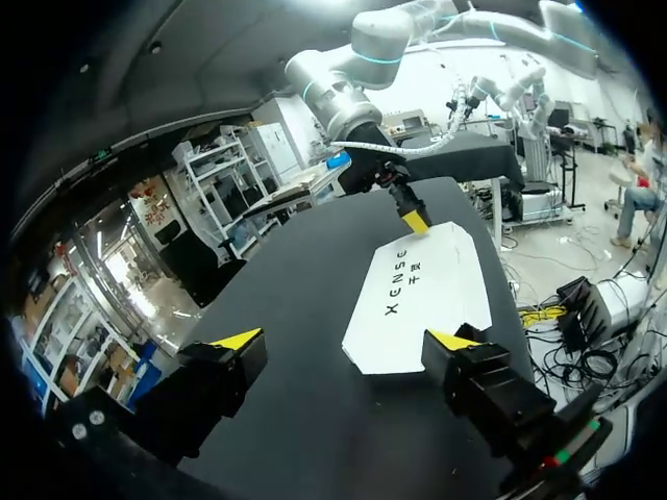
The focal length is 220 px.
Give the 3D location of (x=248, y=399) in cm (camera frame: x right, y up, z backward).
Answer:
(-14.2, -21.4, -25.8)

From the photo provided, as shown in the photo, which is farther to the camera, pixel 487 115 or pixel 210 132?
pixel 210 132

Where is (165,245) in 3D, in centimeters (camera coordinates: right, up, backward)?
(-162.1, 11.2, -151.7)

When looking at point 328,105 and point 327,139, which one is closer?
point 328,105

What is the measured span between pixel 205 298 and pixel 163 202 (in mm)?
1920

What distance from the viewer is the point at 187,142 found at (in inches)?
84.43

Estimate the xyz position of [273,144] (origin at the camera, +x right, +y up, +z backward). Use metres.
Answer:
(-1.286, 2.097, -3.535)

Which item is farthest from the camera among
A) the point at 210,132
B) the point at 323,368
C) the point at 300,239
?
the point at 210,132

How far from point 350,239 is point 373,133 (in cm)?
29.7

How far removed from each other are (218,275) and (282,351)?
5.638 feet

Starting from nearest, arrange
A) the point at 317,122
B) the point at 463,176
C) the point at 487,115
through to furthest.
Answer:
1. the point at 463,176
2. the point at 487,115
3. the point at 317,122

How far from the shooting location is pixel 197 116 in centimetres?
248.1

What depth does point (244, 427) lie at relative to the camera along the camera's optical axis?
21.5cm

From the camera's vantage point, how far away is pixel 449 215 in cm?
47.2

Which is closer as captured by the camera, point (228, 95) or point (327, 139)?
point (228, 95)

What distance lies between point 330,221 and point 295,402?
576mm

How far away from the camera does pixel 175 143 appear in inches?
96.36

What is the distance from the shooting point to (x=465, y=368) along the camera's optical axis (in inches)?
2.54

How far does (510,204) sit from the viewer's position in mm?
1358

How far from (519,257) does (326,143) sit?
4437 millimetres

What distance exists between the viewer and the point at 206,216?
280.2 centimetres

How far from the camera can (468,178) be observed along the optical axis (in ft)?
3.40

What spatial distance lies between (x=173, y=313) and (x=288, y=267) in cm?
315.8
